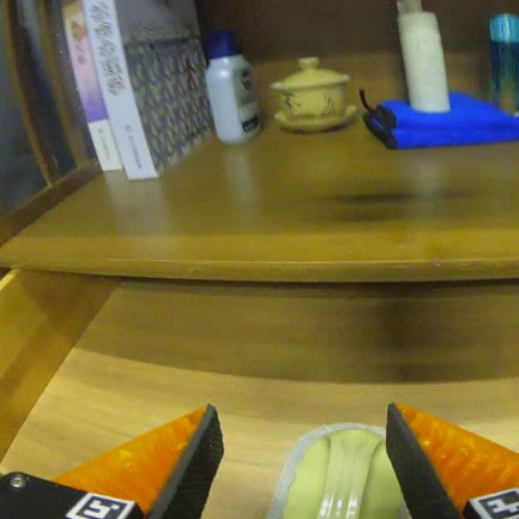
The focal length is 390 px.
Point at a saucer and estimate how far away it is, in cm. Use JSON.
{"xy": [315, 125], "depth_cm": 36.9}
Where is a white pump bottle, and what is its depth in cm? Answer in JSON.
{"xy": [420, 46], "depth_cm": 33.3}
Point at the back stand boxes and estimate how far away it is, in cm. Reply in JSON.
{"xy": [139, 64], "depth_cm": 28.3}
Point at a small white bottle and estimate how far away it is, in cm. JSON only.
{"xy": [231, 88], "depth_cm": 34.1}
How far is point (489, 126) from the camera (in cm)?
30.5
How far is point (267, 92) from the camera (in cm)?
46.3
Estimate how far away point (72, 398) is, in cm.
25.1
